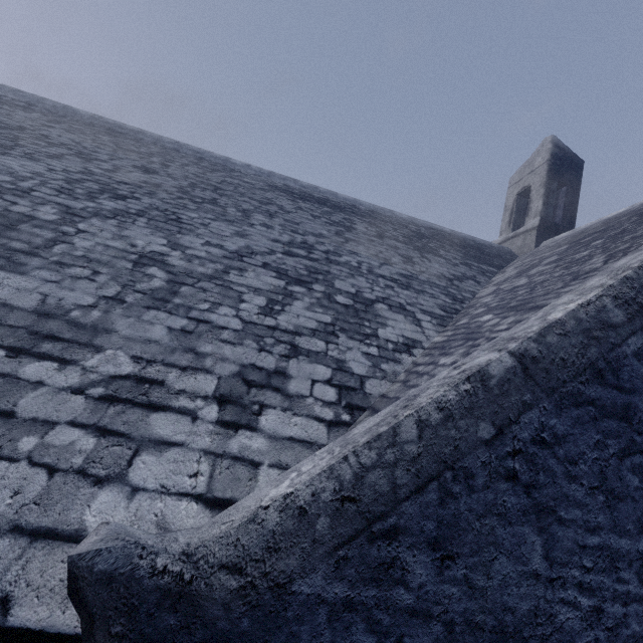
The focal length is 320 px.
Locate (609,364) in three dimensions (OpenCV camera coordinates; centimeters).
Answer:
(176, 26, 196)

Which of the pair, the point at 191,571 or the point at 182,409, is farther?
the point at 182,409

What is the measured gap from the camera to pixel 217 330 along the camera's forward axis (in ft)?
10.9

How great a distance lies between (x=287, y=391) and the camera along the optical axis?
9.74 ft

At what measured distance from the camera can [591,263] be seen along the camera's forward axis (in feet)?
12.5

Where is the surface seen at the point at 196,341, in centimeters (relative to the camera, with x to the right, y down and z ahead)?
(-122, 19, 312)

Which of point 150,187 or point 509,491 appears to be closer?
point 509,491

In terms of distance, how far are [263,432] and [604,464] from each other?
2.23 metres

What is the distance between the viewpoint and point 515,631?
5.52 ft

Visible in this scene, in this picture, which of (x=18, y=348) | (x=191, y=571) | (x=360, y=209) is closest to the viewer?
(x=191, y=571)

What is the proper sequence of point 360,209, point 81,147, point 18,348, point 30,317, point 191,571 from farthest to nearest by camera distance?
1. point 360,209
2. point 81,147
3. point 30,317
4. point 18,348
5. point 191,571

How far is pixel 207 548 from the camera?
4.88 ft

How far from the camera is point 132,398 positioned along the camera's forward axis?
2475 millimetres

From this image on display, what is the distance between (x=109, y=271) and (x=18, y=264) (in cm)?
77

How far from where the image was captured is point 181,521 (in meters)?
1.95

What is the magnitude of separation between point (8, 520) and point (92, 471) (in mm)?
403

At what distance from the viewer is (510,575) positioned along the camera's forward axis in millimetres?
1696

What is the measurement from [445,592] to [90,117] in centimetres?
1124

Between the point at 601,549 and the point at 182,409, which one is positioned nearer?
the point at 601,549

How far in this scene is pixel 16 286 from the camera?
9.84 ft

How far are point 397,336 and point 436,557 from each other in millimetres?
2804

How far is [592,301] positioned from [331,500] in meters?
2.05

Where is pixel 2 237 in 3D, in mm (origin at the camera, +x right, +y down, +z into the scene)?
(-3444, -906, 3471)
